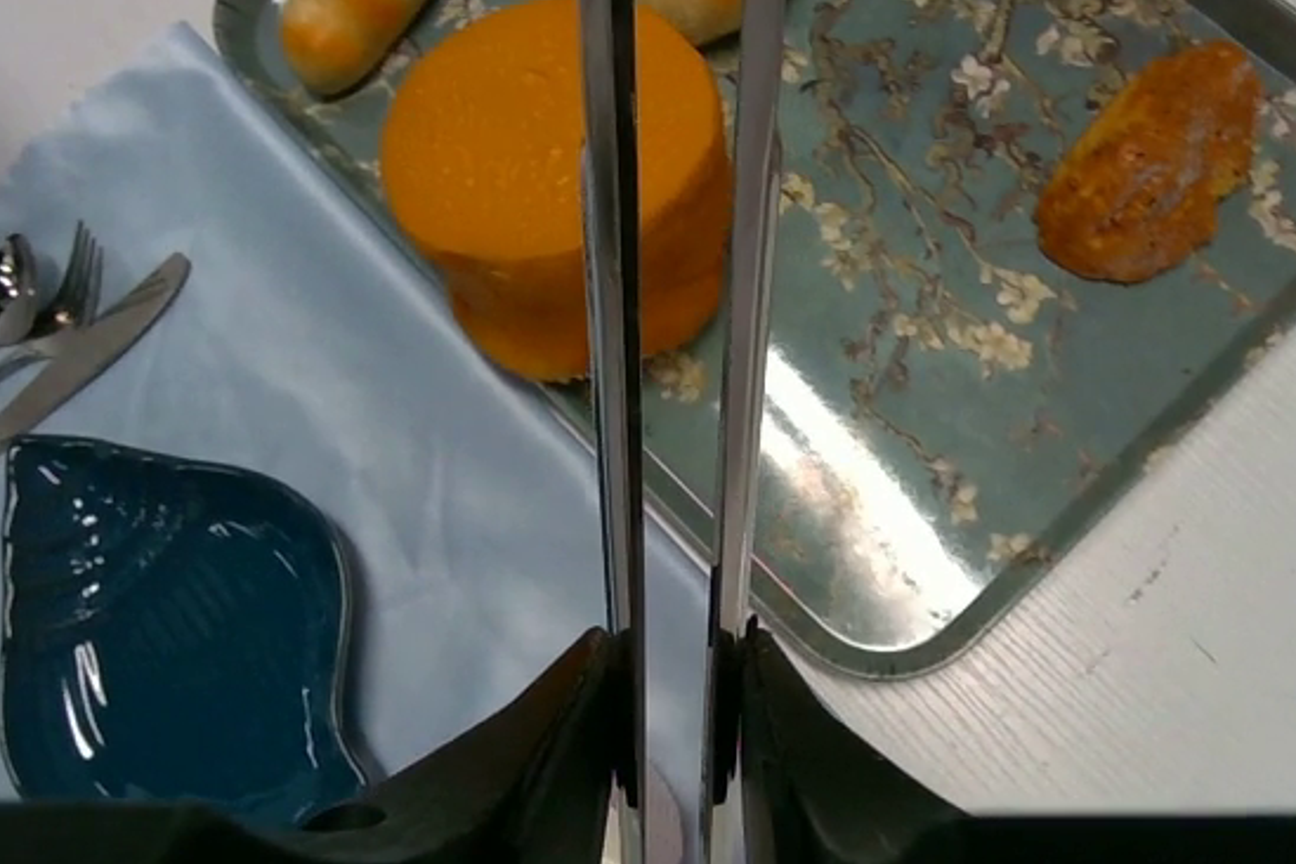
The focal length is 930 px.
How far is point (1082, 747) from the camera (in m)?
0.340
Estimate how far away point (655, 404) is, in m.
0.376
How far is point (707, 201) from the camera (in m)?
0.303
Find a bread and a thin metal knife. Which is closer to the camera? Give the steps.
Bread: at (1134, 192), depth ≈ 33.1 cm
Thin metal knife: at (100, 343), depth ≈ 41.5 cm
Compare the depths: 33.1 < 41.5
Closer: bread
